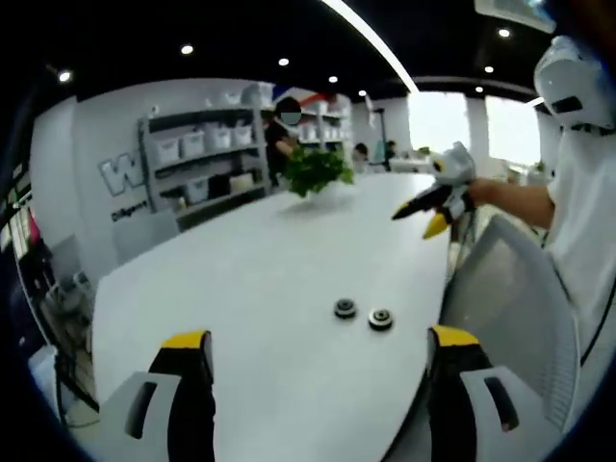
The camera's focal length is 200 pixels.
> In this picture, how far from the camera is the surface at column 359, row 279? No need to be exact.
45 cm
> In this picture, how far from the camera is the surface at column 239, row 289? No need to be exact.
47 cm
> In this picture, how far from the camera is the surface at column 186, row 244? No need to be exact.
79 cm
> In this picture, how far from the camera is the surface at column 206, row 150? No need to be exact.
195 cm
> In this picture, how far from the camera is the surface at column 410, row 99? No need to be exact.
395 cm
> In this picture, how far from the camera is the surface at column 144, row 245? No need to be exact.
88 cm
